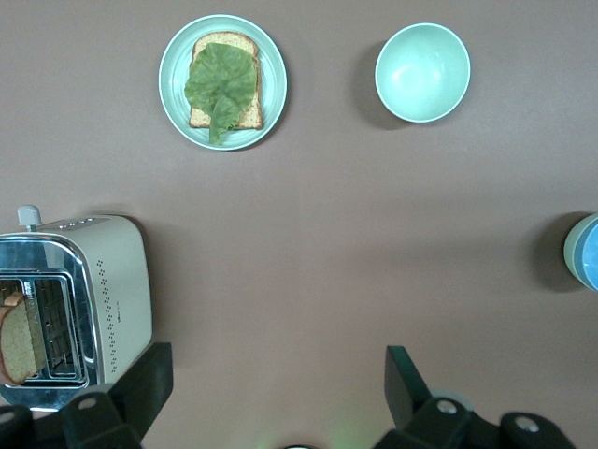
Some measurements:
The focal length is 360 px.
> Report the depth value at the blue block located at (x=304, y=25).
There isn't a blue block in this view.
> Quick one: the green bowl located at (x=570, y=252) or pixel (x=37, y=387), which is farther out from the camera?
The green bowl located at (x=570, y=252).
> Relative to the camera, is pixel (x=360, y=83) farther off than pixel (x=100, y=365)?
Yes.
